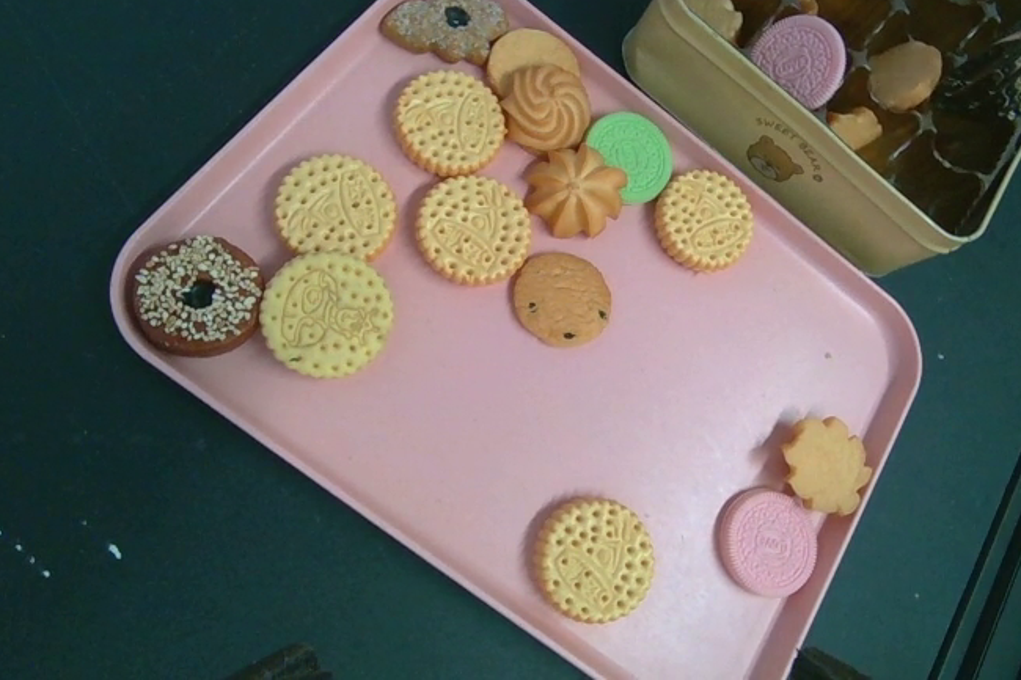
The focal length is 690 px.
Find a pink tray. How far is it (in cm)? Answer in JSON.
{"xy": [487, 424], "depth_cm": 27.7}
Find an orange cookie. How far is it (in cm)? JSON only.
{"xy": [830, 476], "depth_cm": 30.2}
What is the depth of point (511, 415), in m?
0.281
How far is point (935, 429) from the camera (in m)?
0.341
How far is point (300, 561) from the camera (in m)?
0.250
